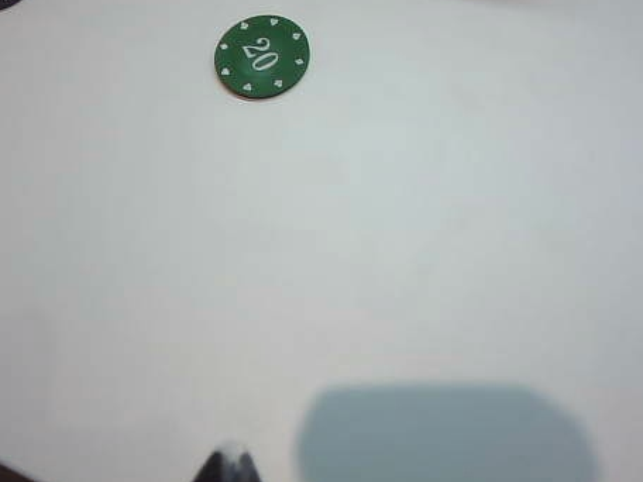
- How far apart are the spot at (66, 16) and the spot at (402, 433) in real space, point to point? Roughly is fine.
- 22 cm
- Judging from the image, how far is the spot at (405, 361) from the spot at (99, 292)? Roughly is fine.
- 11 cm
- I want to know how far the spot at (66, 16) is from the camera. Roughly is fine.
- 27 cm
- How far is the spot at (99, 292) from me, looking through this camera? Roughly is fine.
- 23 cm
